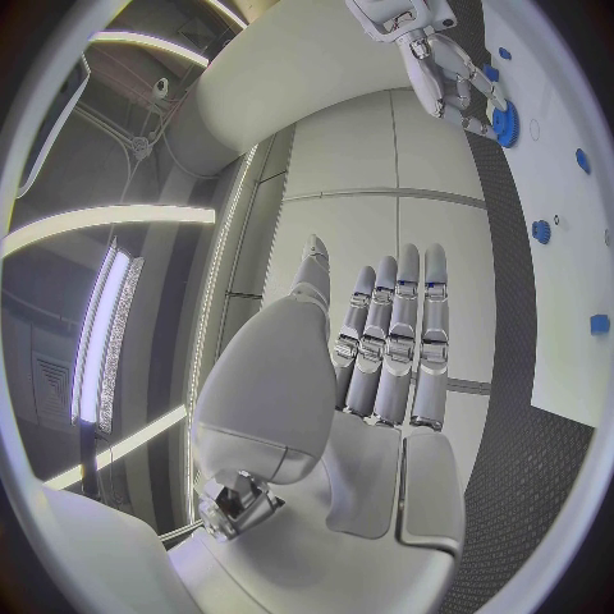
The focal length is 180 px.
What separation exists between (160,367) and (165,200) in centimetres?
134.2

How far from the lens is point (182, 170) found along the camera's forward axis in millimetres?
1303

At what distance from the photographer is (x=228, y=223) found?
1588 millimetres

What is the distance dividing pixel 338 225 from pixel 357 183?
28.7 cm

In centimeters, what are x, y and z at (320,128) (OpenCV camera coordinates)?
(9.6, -129.9, 122.0)

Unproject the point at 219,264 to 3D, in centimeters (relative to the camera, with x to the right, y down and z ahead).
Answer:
(-90.2, -37.4, 157.5)

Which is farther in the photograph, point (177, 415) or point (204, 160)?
point (204, 160)

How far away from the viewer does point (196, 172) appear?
1429 mm

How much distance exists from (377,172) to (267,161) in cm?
159.2

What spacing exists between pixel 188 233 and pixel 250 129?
40.92 inches

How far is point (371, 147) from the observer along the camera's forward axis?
3.281ft

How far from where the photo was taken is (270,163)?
1880mm

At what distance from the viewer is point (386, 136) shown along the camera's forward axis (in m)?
0.953

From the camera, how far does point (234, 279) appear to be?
71.79 inches

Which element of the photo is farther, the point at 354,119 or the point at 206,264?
the point at 206,264

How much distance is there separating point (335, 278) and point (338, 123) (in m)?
1.140

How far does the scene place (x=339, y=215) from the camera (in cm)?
106.7

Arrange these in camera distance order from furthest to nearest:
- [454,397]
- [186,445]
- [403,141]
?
1. [186,445]
2. [403,141]
3. [454,397]

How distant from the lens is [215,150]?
4.173 ft

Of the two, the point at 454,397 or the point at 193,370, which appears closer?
the point at 454,397

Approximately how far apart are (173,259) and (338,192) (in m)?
1.616

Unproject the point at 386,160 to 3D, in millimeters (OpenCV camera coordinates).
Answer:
(527, -821, 946)

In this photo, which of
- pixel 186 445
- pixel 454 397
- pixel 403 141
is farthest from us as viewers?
pixel 186 445
